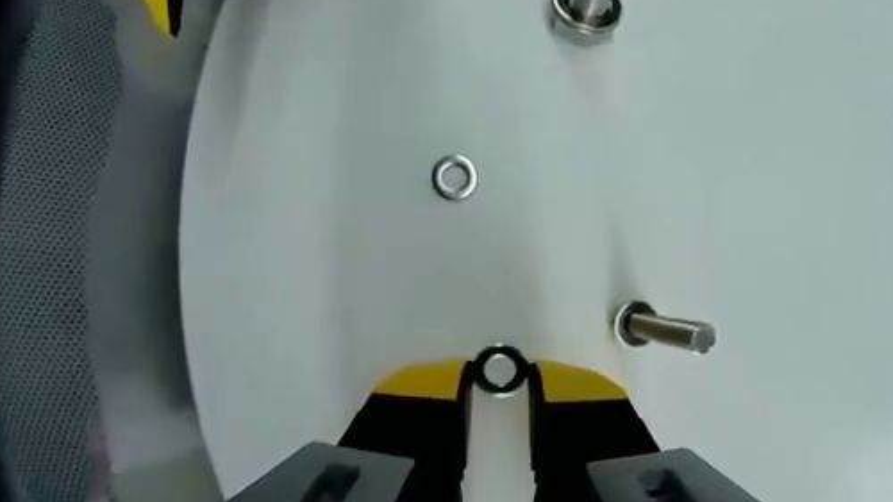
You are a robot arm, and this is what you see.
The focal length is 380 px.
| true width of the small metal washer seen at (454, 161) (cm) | 1.9 |
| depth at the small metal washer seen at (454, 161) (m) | 0.163 |
